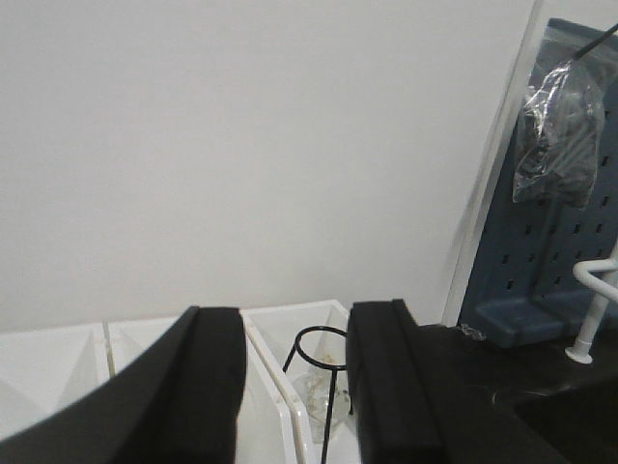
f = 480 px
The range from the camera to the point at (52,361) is 54cm.
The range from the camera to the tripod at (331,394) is 52cm.
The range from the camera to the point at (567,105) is 76cm.
